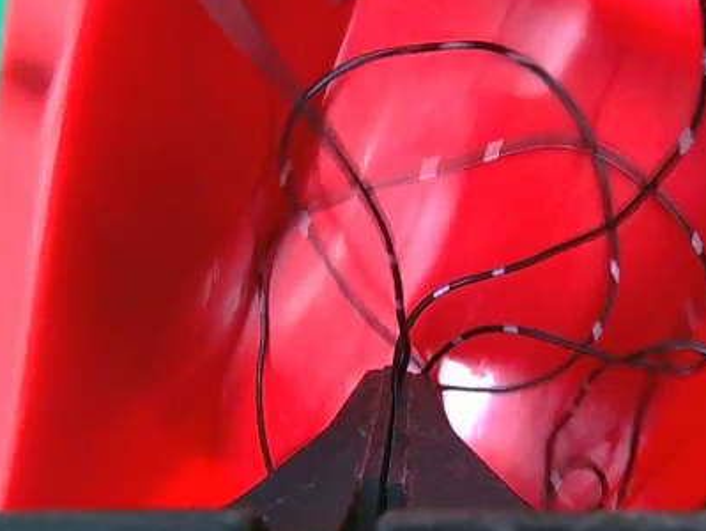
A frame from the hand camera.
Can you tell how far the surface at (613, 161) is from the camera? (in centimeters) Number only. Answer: 14.0
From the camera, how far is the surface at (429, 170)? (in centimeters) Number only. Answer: 15.3
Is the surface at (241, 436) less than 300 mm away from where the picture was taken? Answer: Yes.
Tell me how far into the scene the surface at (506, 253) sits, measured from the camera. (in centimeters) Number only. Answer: 15.2
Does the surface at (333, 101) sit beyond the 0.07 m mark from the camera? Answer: Yes.
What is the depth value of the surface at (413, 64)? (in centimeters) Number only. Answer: 14.9
